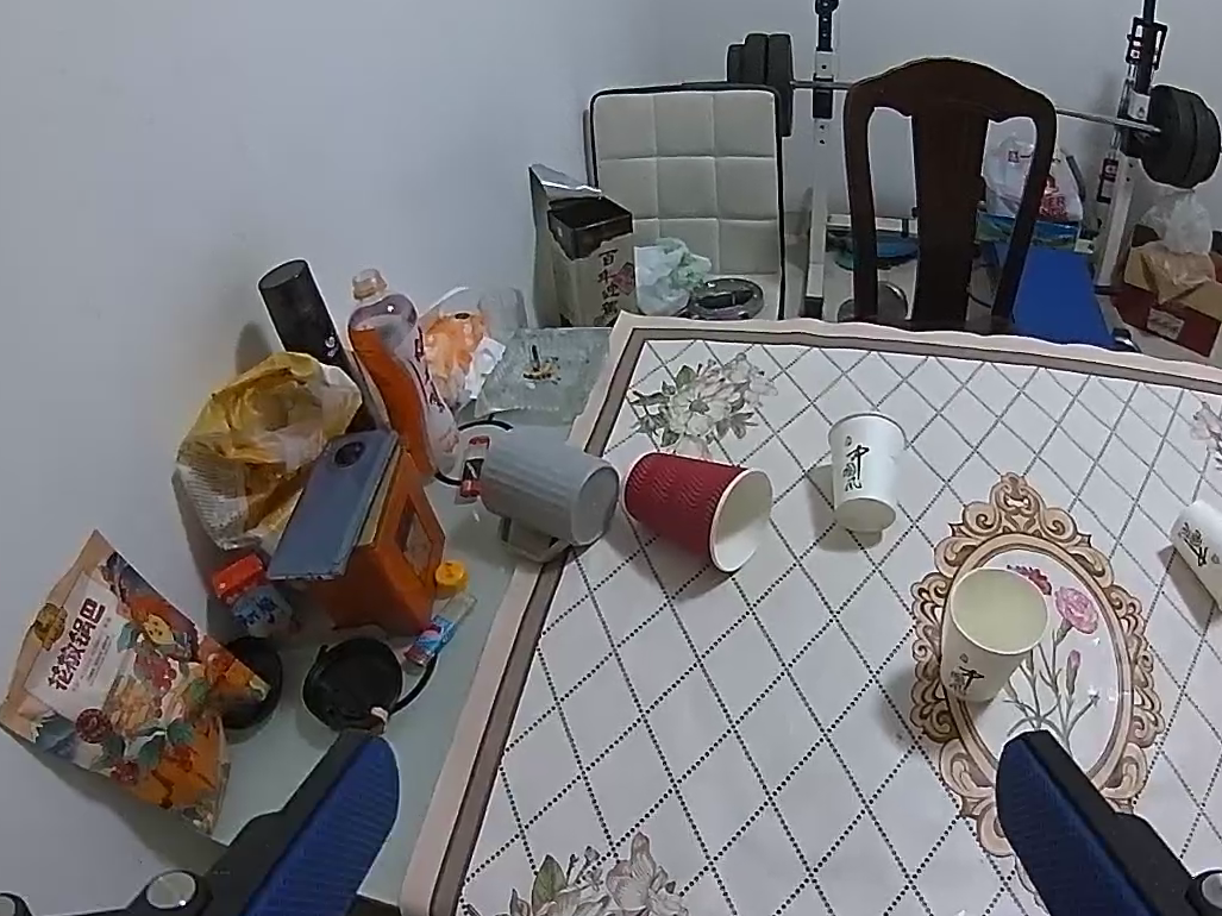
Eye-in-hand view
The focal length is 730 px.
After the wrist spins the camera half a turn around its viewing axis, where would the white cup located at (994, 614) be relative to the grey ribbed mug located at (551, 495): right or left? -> left
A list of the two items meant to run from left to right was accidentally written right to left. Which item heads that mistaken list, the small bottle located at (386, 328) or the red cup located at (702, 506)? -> the red cup
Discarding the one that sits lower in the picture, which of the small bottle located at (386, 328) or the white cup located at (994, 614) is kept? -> the small bottle
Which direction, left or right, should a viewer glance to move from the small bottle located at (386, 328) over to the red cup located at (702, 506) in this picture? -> right
